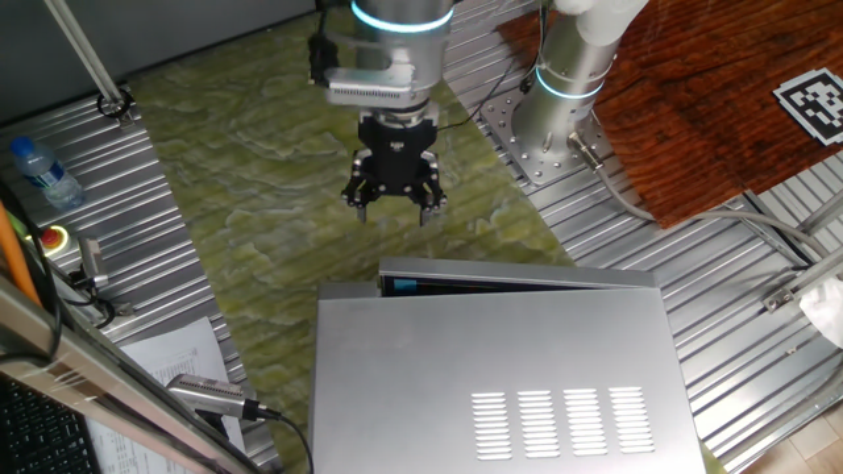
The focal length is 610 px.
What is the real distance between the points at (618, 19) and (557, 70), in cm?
14.3
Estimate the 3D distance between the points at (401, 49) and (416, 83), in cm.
4.4
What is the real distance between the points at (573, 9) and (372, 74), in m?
0.208
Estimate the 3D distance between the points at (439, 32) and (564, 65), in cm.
48.3
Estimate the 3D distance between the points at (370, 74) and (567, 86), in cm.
53.9
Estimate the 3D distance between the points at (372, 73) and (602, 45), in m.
0.508
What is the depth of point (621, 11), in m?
0.910
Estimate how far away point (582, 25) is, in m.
0.938
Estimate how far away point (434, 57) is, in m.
0.613
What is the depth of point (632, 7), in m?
0.911
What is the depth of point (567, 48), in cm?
99.6
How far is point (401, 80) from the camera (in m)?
0.621
